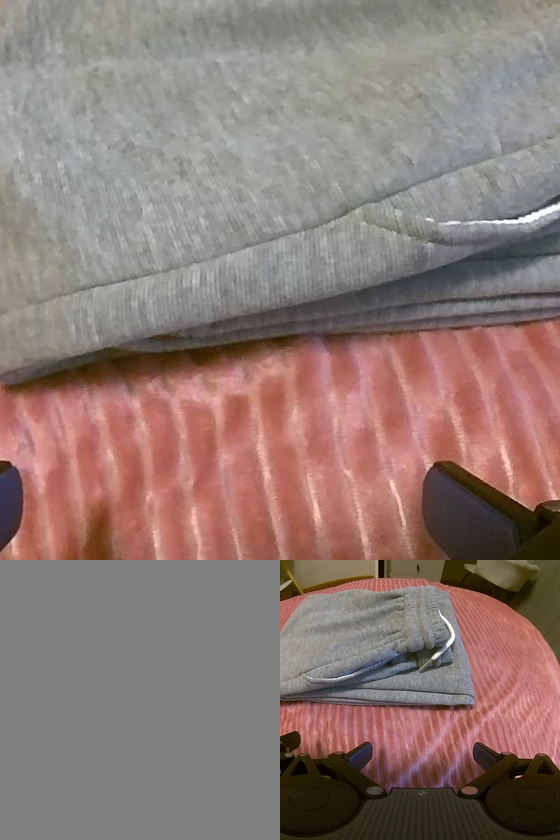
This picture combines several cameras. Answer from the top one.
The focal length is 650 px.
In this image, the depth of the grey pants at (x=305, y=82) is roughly 20.5 centimetres.
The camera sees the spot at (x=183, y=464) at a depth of 18.7 centimetres.
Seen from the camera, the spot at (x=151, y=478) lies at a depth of 18.5 centimetres.
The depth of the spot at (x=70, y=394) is 19.7 centimetres.
